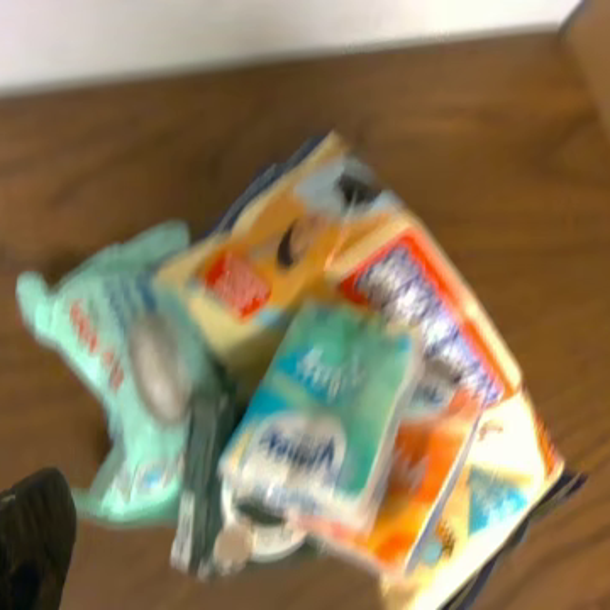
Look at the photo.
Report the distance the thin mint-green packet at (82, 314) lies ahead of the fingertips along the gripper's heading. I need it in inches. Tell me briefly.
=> About 4.8 inches.
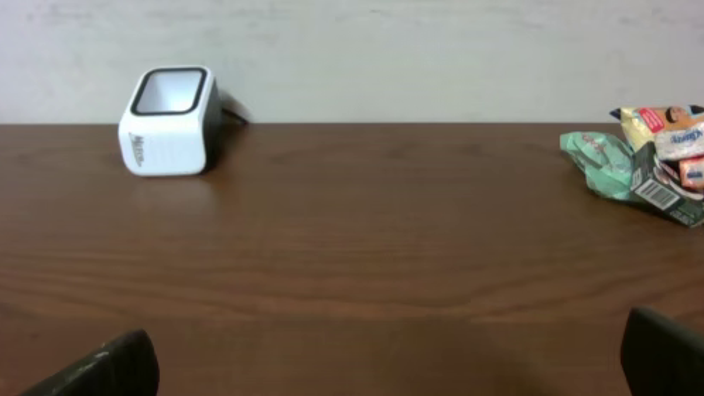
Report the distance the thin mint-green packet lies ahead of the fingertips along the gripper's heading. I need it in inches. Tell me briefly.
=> About 14.7 inches.
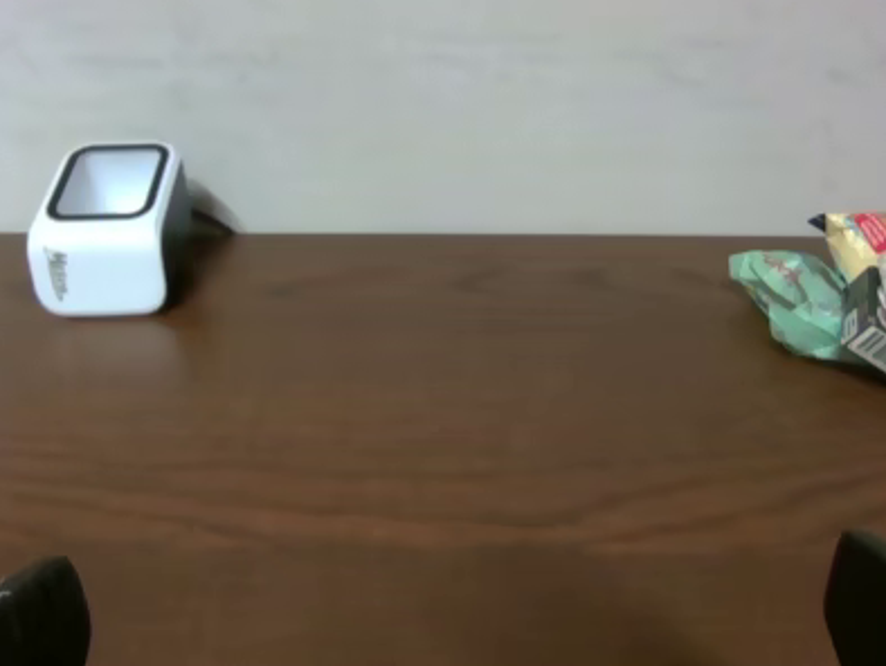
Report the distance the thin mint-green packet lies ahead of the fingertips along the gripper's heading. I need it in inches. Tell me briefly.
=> About 14.6 inches.
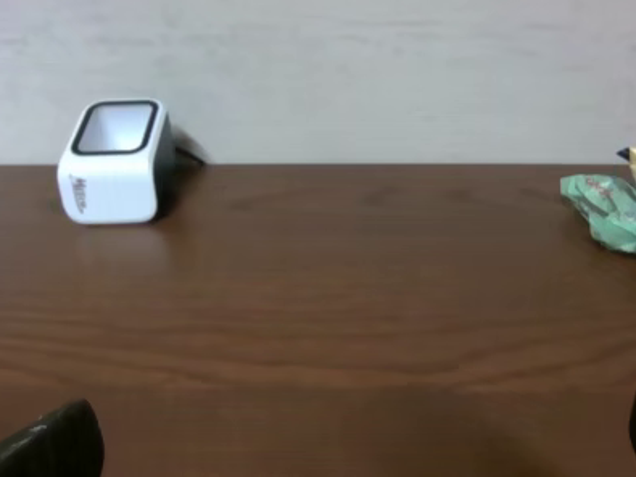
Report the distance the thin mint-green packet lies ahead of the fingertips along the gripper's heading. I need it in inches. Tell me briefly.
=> About 14.5 inches.
